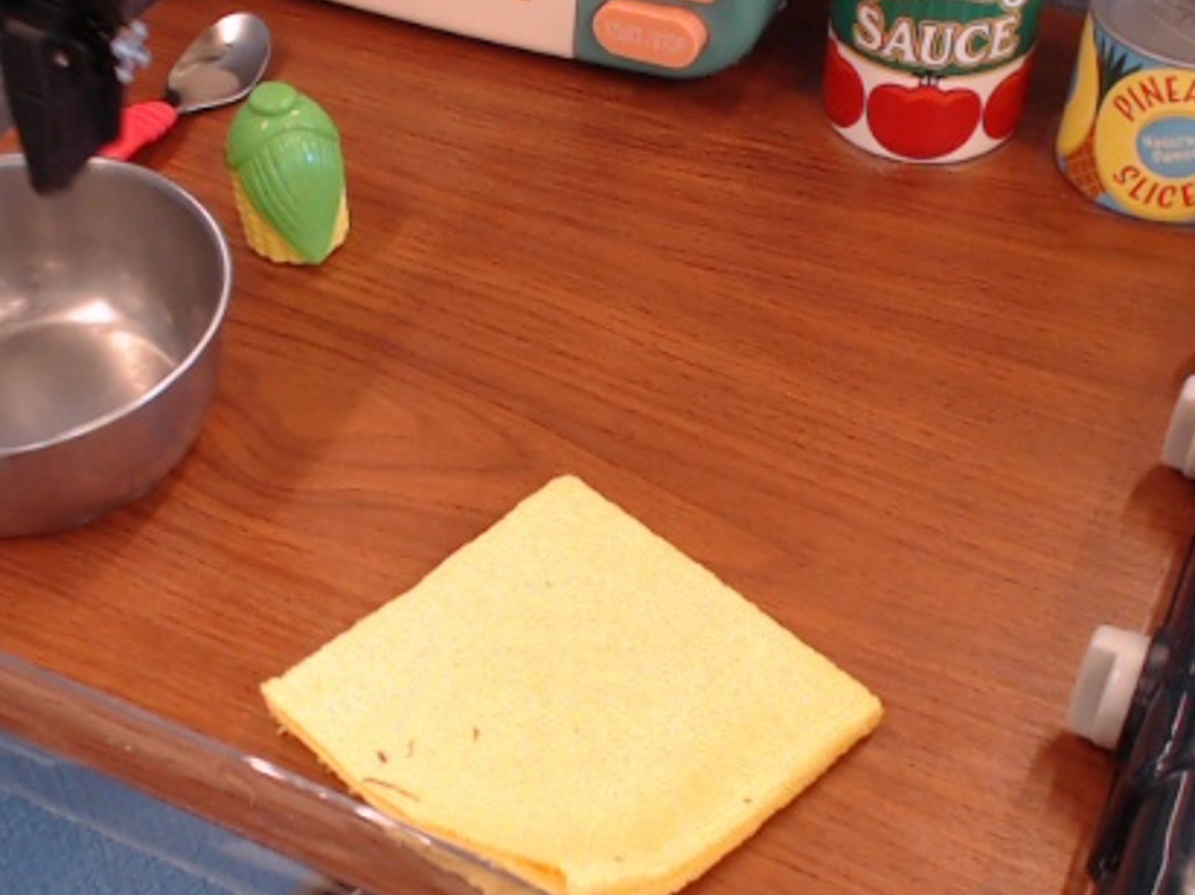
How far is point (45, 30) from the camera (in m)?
0.373
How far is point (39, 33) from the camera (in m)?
0.373
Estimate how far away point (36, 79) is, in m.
0.382
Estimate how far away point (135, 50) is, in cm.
38.6
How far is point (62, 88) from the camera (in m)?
0.385
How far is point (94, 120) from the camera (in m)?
0.416
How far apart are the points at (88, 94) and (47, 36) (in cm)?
3.7
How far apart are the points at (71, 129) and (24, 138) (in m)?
0.012
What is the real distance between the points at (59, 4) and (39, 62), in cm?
1.3
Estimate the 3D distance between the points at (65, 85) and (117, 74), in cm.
1.2
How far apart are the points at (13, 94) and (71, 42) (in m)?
0.020
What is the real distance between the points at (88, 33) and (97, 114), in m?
0.040
